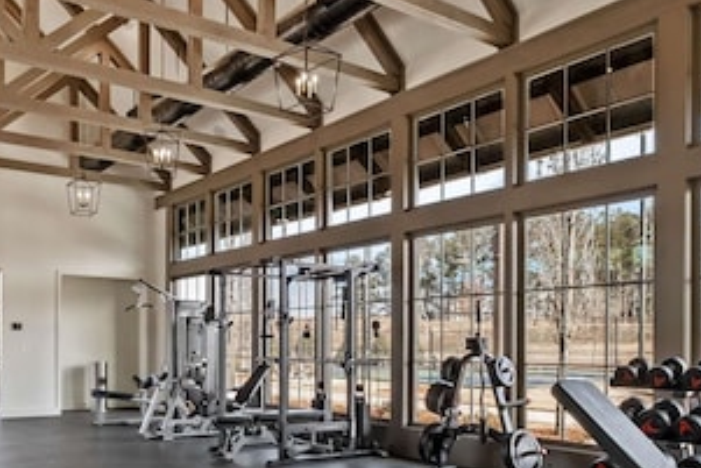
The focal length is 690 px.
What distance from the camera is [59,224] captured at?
1095 cm

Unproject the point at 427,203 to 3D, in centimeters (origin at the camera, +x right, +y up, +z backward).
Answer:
(76, 28, -761)

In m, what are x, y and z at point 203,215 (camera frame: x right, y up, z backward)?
(-2.44, 0.29, -11.19)

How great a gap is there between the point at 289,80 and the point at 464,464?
15.9 feet

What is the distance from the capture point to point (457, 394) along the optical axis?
20.9ft

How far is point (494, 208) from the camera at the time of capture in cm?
688

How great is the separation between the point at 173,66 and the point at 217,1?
1317 millimetres

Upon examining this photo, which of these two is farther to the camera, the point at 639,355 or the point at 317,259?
the point at 317,259

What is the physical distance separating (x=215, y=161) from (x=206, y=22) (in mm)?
5059

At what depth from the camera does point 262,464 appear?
6.62 metres

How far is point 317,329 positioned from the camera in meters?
8.50

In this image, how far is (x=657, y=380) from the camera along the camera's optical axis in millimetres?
4960

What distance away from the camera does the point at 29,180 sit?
10717mm

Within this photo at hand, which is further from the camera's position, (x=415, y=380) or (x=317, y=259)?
(x=317, y=259)

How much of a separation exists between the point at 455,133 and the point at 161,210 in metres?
6.31

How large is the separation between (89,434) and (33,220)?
161 inches

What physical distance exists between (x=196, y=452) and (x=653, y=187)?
5.00 m

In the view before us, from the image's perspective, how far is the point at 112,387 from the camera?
11.5 metres

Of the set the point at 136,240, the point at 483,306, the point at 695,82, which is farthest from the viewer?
the point at 136,240

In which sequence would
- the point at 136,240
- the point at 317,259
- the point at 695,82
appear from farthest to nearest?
the point at 136,240 → the point at 317,259 → the point at 695,82

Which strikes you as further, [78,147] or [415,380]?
[78,147]

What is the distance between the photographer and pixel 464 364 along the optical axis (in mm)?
6291

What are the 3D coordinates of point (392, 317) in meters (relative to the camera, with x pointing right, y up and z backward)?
(0.43, -0.95, -7.74)
